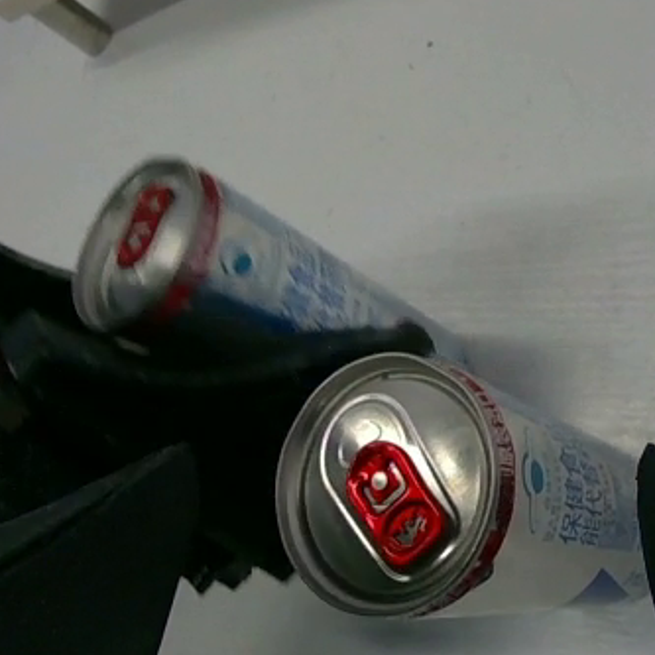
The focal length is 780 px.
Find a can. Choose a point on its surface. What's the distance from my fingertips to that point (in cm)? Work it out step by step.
Where the fingertips would meet: at (413, 471), depth ≈ 14.9 cm
Can: at (435, 498), depth ≈ 14.3 cm
Ahead = object depth − fingertip depth = 14.3 − 14.9 = -0.6 cm
Right of the fingertips ≈ 0.4 cm
Down from the fingertips ≈ 0.4 cm
Straight-line distance = √(ahead² + right² + down²) = √((-0.6)² + 0.4² + 0.4²) = 0.8 cm
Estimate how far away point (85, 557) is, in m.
0.106
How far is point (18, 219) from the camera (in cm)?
49.7
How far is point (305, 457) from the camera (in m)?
0.160
